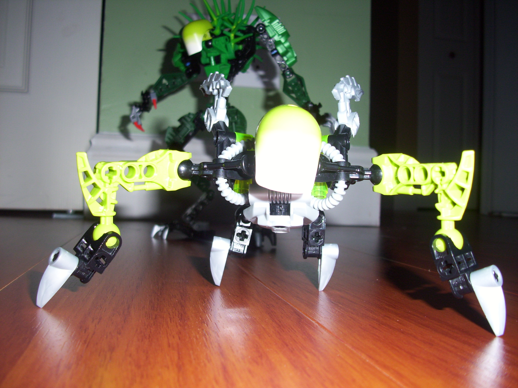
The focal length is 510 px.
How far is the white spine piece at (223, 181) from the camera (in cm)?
24.5
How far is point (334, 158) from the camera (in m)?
0.238
